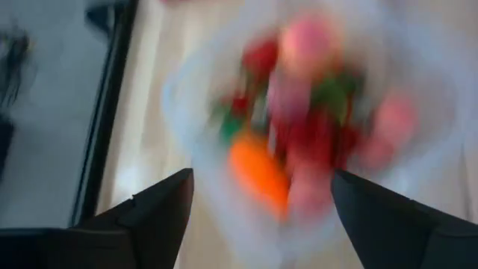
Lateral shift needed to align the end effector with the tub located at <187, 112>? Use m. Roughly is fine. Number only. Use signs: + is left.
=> 0.08
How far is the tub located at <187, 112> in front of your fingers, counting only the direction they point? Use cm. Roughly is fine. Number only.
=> 19
